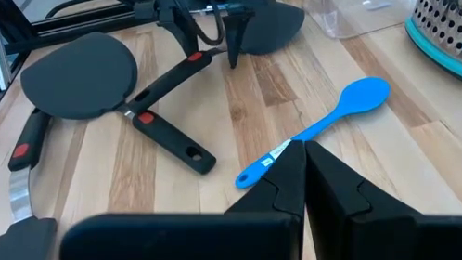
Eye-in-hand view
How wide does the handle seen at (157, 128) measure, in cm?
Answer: 2.2 cm
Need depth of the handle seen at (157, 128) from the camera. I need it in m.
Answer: 0.326 m
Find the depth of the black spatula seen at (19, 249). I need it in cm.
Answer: 25.2 cm
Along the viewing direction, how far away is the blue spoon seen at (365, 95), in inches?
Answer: 13.3 in
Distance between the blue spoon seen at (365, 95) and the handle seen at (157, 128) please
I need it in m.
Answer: 0.232 m
